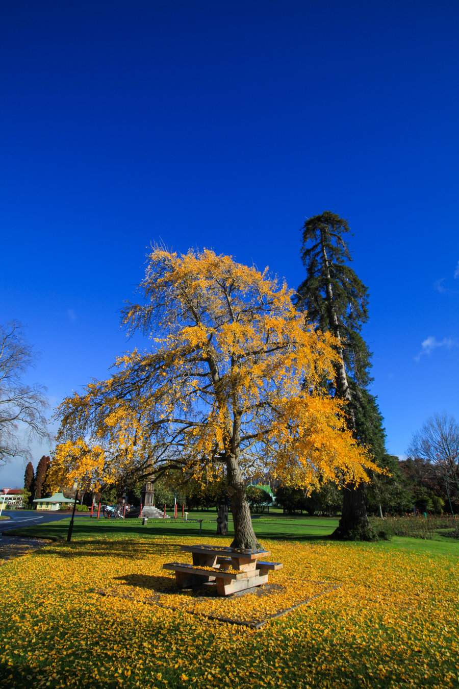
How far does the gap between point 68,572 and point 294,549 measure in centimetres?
917

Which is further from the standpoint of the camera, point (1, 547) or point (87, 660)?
point (1, 547)

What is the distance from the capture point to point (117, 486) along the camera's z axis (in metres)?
12.9

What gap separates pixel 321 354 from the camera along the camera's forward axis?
1293 cm

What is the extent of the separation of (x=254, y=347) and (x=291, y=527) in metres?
20.2

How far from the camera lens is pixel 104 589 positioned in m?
8.33

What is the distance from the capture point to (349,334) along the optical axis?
21.9 meters

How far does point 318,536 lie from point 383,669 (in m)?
17.7

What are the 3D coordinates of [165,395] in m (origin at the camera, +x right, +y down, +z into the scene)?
(-1.98, 1.57, 11.67)

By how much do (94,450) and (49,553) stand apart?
6.62 meters

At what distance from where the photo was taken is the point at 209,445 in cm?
1066

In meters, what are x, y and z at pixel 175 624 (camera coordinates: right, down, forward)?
(-0.88, 4.55, 6.12)

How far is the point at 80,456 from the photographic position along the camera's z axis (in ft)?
34.1

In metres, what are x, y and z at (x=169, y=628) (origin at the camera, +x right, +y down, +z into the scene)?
(-0.94, 4.46, 5.92)

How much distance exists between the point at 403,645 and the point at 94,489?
8.48 meters

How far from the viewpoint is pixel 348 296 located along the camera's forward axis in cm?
2269

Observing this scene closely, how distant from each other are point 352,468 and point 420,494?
34612 mm

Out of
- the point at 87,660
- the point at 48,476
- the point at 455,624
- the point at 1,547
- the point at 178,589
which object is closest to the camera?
the point at 87,660

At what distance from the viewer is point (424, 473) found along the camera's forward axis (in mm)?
44812

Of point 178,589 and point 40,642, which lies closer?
point 40,642

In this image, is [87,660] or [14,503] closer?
[87,660]

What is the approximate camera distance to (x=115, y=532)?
880 inches

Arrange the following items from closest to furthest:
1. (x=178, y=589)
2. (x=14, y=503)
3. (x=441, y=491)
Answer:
1. (x=178, y=589)
2. (x=441, y=491)
3. (x=14, y=503)
